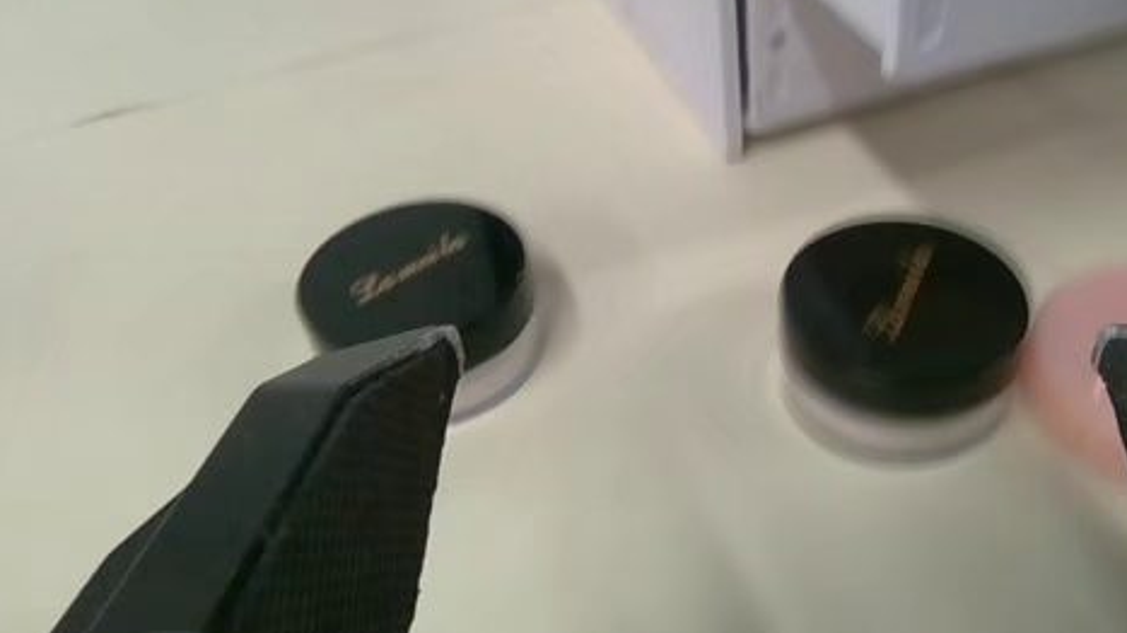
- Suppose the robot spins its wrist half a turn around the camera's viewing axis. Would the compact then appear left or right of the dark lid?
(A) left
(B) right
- (B)
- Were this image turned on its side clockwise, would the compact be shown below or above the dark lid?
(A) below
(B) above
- (B)
